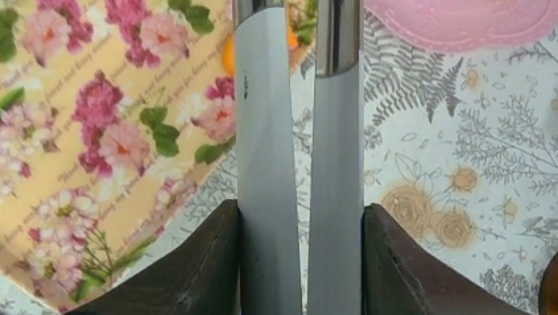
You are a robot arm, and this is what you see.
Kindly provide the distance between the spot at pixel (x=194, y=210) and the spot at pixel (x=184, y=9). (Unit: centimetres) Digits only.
13.9
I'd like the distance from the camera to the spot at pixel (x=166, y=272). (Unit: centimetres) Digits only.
9.7
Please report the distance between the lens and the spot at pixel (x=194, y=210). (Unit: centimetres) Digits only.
39.2
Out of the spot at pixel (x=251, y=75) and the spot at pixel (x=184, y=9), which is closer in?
spot at pixel (x=251, y=75)
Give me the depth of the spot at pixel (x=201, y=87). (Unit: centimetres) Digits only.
39.7
